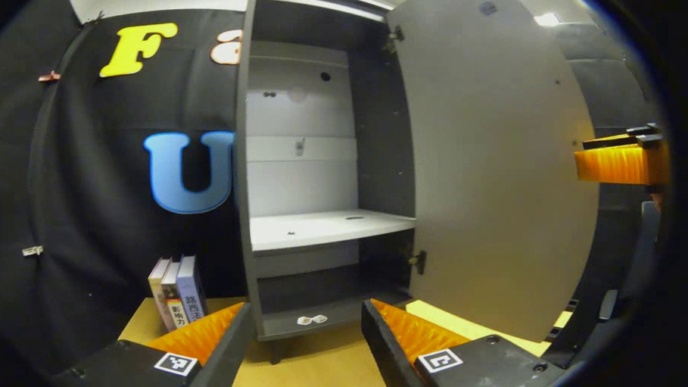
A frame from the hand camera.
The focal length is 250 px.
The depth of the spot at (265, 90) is 0.620 m.
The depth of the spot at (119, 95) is 0.489 m.
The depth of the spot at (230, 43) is 0.722 m.
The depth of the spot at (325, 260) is 0.697 m.
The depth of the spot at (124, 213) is 0.528 m.
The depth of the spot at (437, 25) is 0.360 m.
